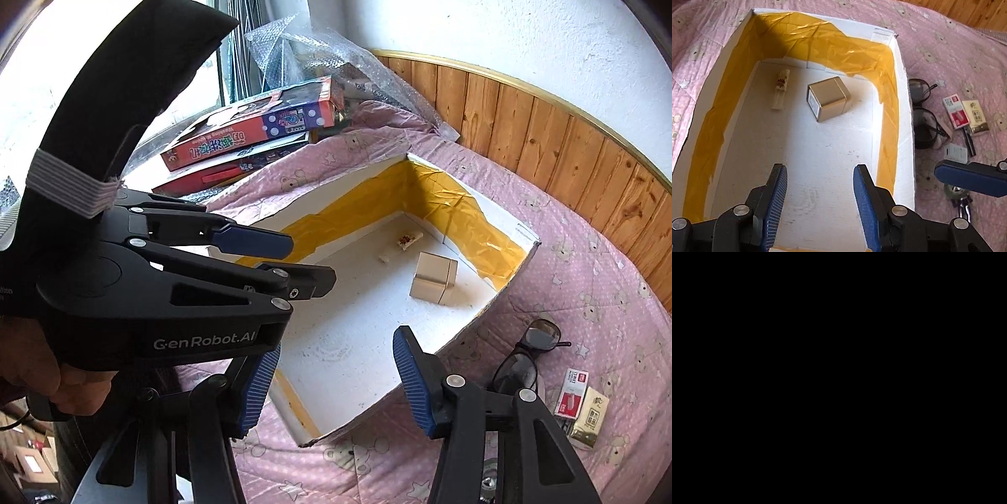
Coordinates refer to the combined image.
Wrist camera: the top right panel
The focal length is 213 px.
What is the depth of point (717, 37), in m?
0.414
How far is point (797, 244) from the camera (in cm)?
23.9
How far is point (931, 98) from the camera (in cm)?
38.9
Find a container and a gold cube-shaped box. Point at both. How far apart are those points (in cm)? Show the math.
Container: pixel (905, 107), depth ≈ 22.4 cm
Gold cube-shaped box: pixel (828, 104), depth ≈ 30.0 cm
Difference in the image plane ≈ 8.3 cm
Depth difference = 30.0 − 22.4 = 7.6 cm
Total distance = √(difference in the image plane² + depth difference²) = √(8.3² + 7.6²) = 11.3 cm
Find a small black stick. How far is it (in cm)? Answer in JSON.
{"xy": [969, 142], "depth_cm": 33.5}
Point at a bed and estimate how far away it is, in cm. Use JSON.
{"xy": [976, 52], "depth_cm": 51.0}
